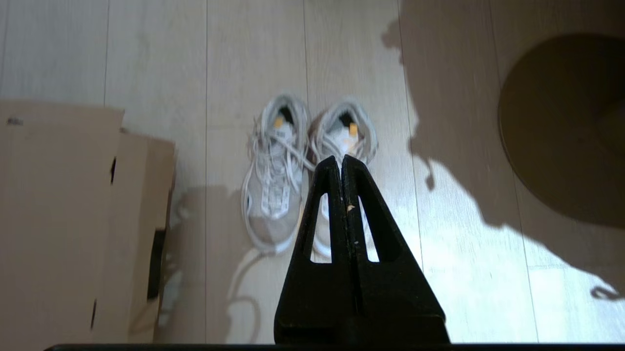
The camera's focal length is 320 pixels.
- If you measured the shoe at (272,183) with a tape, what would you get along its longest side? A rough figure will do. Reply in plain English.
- A ruler laid along the shoe at (272,183) would read about 27 centimeters.
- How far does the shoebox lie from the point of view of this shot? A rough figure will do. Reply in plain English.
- From the look of it, the shoebox is 48 centimeters from the camera.
